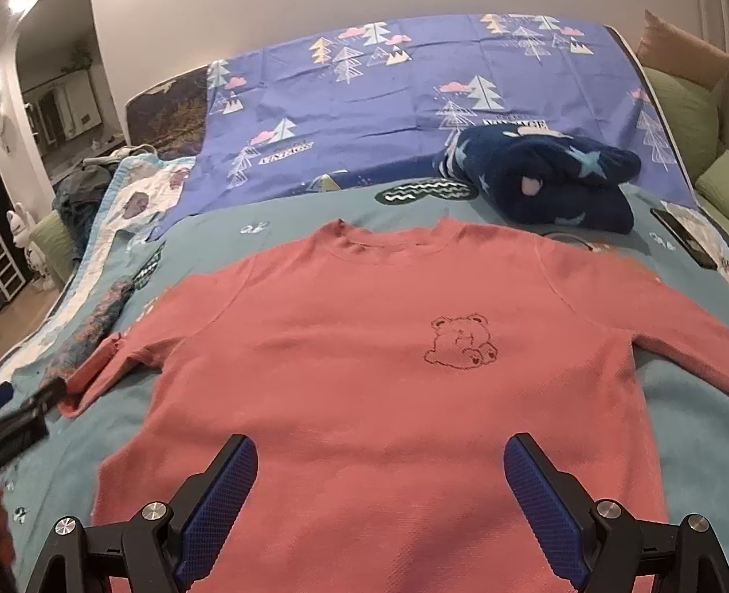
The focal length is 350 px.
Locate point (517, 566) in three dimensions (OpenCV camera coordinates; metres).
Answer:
(0.071, 0.124, 0.117)

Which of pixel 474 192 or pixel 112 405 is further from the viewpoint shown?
pixel 474 192

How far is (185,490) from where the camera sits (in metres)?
0.073

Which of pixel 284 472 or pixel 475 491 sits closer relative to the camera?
pixel 475 491

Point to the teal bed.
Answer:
[723, 455]

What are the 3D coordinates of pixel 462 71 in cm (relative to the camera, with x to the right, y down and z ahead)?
(26.5, -65.1, 83.5)

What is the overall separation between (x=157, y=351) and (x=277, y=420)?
15.9cm

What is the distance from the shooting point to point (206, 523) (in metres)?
0.066

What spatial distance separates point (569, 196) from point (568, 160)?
43 mm

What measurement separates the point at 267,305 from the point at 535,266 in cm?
24.4

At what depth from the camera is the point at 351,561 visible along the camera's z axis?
133mm

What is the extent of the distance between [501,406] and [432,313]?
0.323 feet

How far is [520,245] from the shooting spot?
32.1cm

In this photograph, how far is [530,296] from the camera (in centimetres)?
26.6

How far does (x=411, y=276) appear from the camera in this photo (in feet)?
1.019

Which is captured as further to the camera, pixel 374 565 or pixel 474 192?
pixel 474 192

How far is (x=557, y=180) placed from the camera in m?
0.336

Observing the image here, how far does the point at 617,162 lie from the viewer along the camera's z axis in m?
0.308
